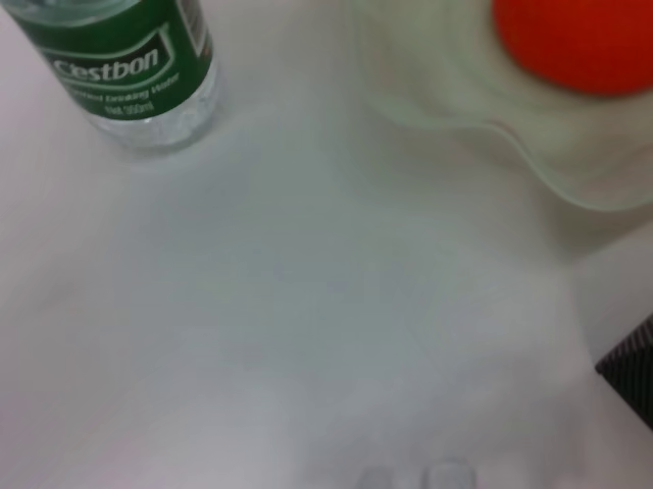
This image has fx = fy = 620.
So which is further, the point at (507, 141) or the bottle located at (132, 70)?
the point at (507, 141)

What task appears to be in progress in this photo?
The task is not clear, as nothing is visibly being grasped or moved.

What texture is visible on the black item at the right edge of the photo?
It has a series of fine parallel ridges.

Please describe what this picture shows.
The picture shows a pale surface with a labelled clear plastic water bottle, a translucent wavy-rimmed bowl holding a red object, and a dark ridged item at the right edge.

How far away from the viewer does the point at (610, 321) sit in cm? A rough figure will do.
23 centimeters

